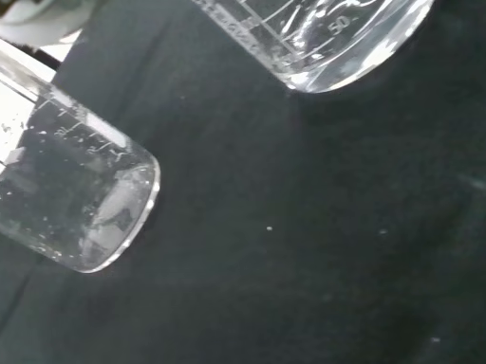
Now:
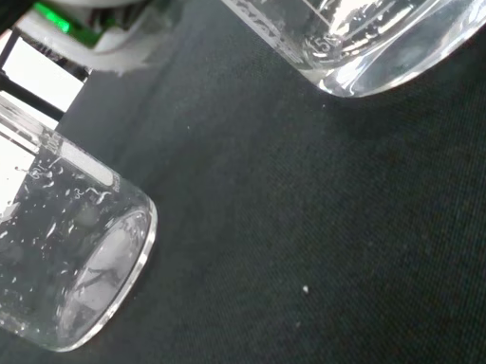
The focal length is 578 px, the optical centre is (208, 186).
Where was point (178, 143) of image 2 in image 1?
[175, 110]
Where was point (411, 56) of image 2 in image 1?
[349, 67]
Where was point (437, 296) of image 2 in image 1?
[346, 232]
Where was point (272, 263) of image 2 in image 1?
[249, 209]
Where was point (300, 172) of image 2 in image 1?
[270, 145]
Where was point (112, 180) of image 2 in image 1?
[125, 143]
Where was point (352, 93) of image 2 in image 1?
[310, 90]
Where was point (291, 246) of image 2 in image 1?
[262, 199]
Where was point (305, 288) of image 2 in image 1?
[270, 227]
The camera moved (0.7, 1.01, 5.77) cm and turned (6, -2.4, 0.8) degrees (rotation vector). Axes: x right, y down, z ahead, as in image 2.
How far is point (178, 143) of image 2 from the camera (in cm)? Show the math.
Match in image 1: (175, 110)
Lens distortion: small
With the camera's turn undone = (175, 110) rotated by (-6, 2.4, -0.8) degrees = (199, 171)
Disparity in y = 171 − 143 = 28 px
Pixels from centre = 171 − 186 = -15 px
Depth = (focal length × move down − pixels from centre × move ahead) ÷ disparity = (578 × 1.01 − (-15) × 5.77) ÷ 28 = (583.78 − (-86.55)) ÷ 28 = 670.33 ÷ 28 = 23.9 cm
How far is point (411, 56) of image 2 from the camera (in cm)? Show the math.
Match in image 1: (349, 67)
Lens distortion: small
With the camera's turn undone = (349, 67) rotated by (-6, 2.4, -0.8) degrees = (371, 126)
Disparity in y = 126 − 56 = 70 px
Pixels from centre = 126 − 186 = -60 px
Depth = (focal length × move down − pixels from centre × move ahead) ÷ disparity = (578 × 1.01 − (-60) × 5.77) ÷ 70 = (583.78 − (-346.2)) ÷ 70 = 929.98 ÷ 70 = 13.3 cm
